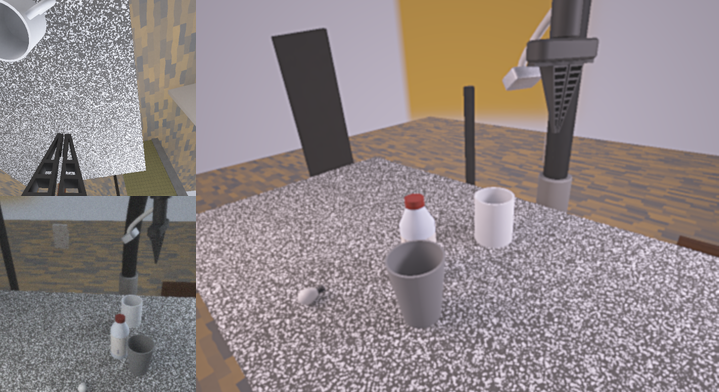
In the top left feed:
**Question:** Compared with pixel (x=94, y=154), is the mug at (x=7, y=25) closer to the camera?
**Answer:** yes

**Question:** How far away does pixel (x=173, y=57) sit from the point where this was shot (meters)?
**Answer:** About 1.328 m.

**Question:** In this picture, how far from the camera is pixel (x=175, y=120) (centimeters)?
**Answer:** I'd say 189.5 cm.

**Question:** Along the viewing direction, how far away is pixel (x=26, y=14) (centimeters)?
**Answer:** Looks like 16.1 cm.

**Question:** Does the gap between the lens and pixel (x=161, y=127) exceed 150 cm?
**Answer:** yes

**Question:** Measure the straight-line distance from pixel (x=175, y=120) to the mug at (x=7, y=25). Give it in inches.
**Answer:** About 81.9 in apart.

